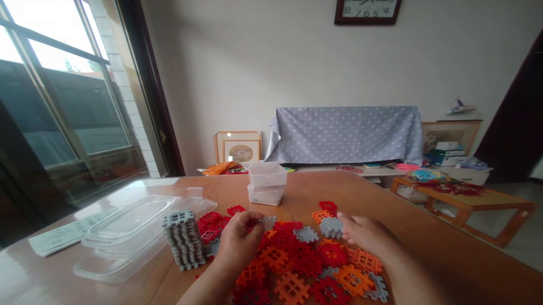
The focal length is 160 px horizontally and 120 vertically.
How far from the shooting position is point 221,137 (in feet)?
5.62

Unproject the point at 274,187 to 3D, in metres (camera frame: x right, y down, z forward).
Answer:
(0.011, 0.160, 0.541)

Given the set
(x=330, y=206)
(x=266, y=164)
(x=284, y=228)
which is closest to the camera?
(x=284, y=228)

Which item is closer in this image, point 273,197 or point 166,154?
point 273,197

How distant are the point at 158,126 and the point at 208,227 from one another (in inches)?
51.78

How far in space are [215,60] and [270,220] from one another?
1673 millimetres

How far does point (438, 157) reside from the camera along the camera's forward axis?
71.02 inches

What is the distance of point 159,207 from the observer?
1.325 ft

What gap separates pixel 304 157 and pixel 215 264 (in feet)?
4.65

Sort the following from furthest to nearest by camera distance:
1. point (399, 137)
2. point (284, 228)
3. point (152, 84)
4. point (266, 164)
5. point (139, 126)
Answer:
point (399, 137)
point (139, 126)
point (152, 84)
point (266, 164)
point (284, 228)

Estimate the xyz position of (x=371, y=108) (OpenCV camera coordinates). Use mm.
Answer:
(915, -535, 1524)

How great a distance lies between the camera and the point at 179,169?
1616mm

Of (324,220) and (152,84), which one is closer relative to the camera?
(324,220)

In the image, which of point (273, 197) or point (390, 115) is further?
point (390, 115)

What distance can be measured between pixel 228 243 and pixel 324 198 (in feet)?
1.51

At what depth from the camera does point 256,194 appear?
573 mm

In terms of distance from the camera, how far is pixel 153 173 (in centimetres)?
160.1

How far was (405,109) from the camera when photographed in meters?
1.51

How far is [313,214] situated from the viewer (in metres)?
0.51

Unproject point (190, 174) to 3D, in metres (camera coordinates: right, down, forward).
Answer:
(-0.873, 0.310, 1.695)

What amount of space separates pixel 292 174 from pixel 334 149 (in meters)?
0.95

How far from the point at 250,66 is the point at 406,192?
2323mm

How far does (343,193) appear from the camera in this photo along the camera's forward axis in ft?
2.19
